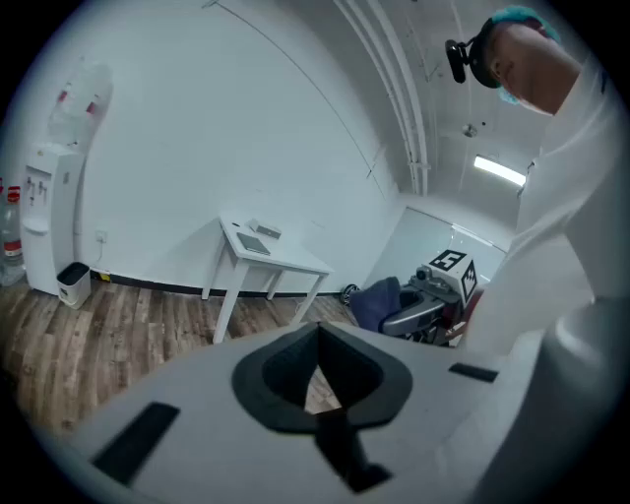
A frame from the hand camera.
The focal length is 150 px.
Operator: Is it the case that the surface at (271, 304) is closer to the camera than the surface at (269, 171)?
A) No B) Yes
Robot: A
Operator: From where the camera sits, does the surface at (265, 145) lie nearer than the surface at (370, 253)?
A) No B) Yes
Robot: B
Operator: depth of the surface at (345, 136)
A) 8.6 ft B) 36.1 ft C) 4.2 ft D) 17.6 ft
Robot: C
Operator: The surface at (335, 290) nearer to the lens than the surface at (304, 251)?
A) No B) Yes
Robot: A
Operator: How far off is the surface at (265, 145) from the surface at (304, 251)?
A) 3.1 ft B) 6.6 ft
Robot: A
